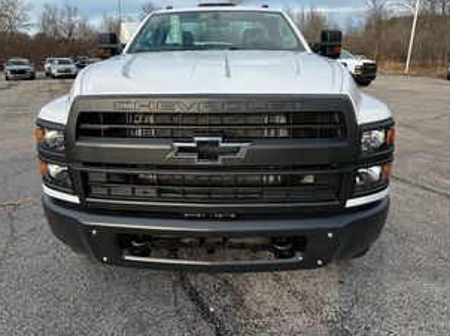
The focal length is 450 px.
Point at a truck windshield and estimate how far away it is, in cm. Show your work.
Pixel: (215, 31)
Opposite edges: (136, 34), (294, 31)
Size in the image = sqrt((294 - 136)**2 + (34 - 31)**2) = 158 px
Real size ~ 152.2 cm
Distance = focal length * real size / size in the image = 450 * 152.2 / 158 = 433.5 cm
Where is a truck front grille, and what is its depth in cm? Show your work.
Pixel: (210, 124)
Opposite edges: (76, 124), (341, 124)
Size in the image = 341 - 76 = 265 px
Real size ~ 149.4 cm
Distance = focal length * real size / size in the image = 450 * 149.4 / 265 = 253.7 cm
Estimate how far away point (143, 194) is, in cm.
259.3
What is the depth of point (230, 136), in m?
2.516
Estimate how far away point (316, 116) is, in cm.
253.0
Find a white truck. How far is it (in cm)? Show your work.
Pixel: (216, 149)
Opposite edges: (37, 149), (392, 146)
Size in the image = sqrt((392 - 37)**2 + (149 - 146)**2) = 355 px
Real size ~ 202.0 cm
Distance = focal length * real size / size in the image = 450 * 202.0 / 355 = 256.1 cm
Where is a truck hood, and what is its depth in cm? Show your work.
Pixel: (218, 79)
Opposite edges: (48, 103), (388, 109)
Size in the image = sqrt((388 - 48)**2 + (109 - 103)**2) = 340 px
Real size ~ 213.5 cm
Distance = focal length * real size / size in the image = 450 * 213.5 / 340 = 282.6 cm
